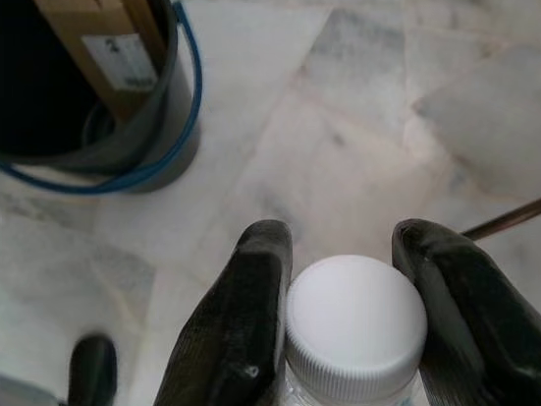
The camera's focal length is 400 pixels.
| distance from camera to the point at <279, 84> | 75 cm. |
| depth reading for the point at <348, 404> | 7 cm. |
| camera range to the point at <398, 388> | 7 cm. |
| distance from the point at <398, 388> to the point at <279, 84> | 72 cm. |
